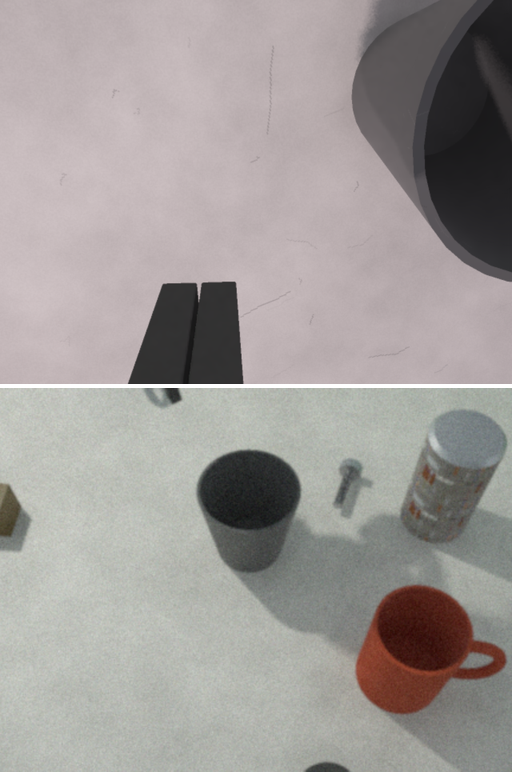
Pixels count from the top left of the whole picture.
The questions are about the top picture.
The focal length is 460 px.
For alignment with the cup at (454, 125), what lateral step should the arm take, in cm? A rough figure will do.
That's 10 cm right.

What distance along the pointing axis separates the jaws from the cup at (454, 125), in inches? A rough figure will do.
Something like 5 in.

